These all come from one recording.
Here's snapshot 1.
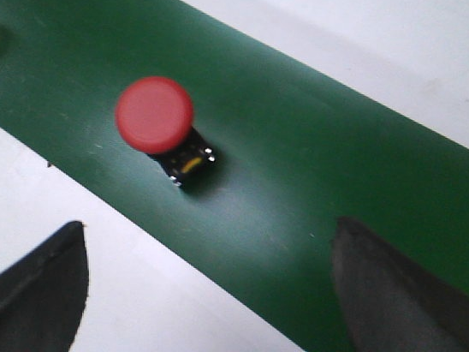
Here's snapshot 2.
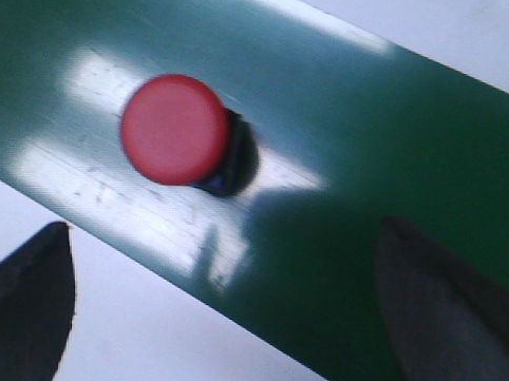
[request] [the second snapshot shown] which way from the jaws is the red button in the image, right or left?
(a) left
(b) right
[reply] a
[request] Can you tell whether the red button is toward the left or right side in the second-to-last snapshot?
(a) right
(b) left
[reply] b
